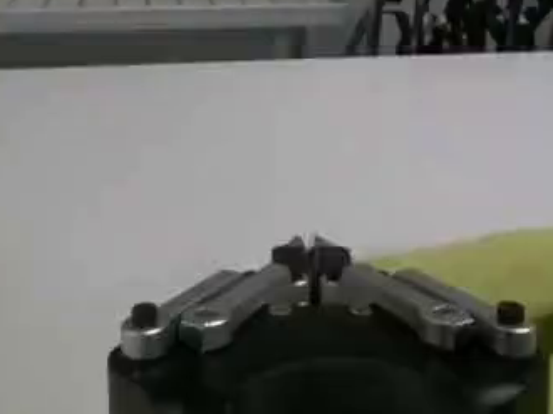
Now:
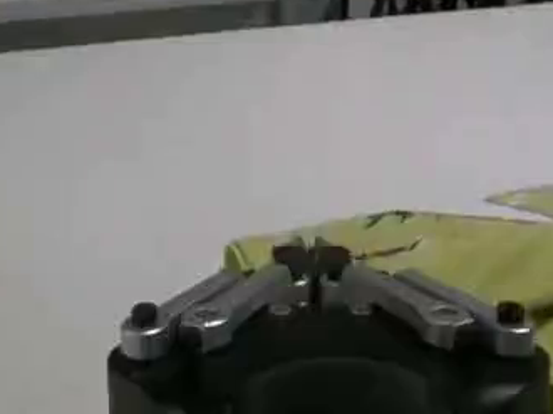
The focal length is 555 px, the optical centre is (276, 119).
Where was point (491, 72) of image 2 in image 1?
[540, 123]
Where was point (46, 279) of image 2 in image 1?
[60, 336]
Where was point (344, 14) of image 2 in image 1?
[371, 45]
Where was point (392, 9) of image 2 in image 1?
[420, 42]
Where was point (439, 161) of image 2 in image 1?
[492, 222]
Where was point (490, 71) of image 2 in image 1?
[538, 121]
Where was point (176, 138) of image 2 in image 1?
[206, 176]
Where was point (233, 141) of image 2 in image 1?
[267, 184]
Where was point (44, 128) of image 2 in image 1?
[65, 154]
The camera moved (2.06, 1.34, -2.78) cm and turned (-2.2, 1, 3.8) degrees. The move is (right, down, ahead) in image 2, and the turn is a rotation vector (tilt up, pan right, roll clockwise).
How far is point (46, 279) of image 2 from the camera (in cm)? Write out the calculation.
In image 1: (60, 336)
Lens distortion: small
Without the rotation = (60, 336) rotated by (2.2, -1, -3.8) degrees = (66, 327)
Shift in y = 327 - 279 = 48 px
Pixels from centre = 327 - 119 = 208 px
Depth = (focal length * move down - pixels from centre * move ahead) / shift = (555 * 1.34 - 208 * (-2.78)) / 48 = (743.7 - (-578.24)) / 48 = 1321.94 / 48 = 27.5 cm
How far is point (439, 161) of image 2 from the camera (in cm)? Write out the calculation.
In image 1: (492, 222)
Lens distortion: small
Without the rotation = (492, 222) rotated by (2.2, -1, -3.8) degrees = (485, 186)
Shift in x = 485 - 439 = 46 px
Pixels from centre = 485 - 276 = 209 px
Depth = (focal length * move right - pixels from centre * move ahead) / shift = (555 * 2.06 - 209 * (-2.78)) / 46 = (1143.3 - (-581.02)) / 46 = 1724.32 / 46 = 37.5 cm
